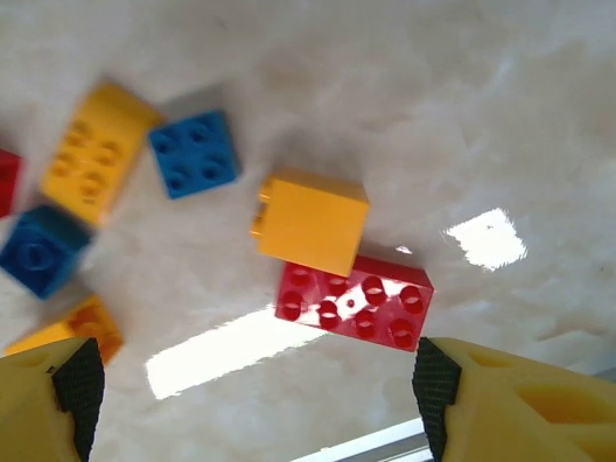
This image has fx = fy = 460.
**If you pan a magnifier downward starting at the photo's top edge, which of the yellow-orange lego located at (309,222) or the small red lego located at (377,305) does it pass over first?**
the yellow-orange lego

**If the small red lego located at (377,305) tows the blue lego located at (193,147) behind it, which way is the pair heading in the image, left or right?**
right

**After swapping the blue lego located at (193,147) with the yellow-orange lego located at (309,222), is the blue lego located at (193,147) on the right or left side of the yellow-orange lego located at (309,222), as seen by the camera?**
right

